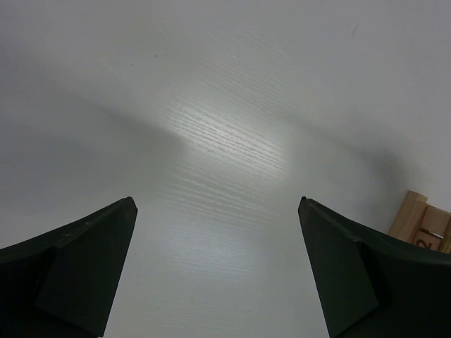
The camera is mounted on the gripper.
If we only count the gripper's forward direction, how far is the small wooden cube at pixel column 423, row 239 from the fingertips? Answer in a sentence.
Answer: Looking down the gripper's axis, the fingertips are behind the small wooden cube at pixel column 423, row 239 by 7.8 cm.
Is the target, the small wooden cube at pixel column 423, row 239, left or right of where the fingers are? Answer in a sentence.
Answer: Relative to the end effector, the small wooden cube at pixel column 423, row 239 falls on the right.
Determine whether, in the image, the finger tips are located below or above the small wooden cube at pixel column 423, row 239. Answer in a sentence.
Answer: The finger tips appear above the small wooden cube at pixel column 423, row 239 in the image.
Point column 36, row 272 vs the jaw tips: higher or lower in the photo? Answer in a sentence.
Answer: Point column 36, row 272 is lower in the photo.
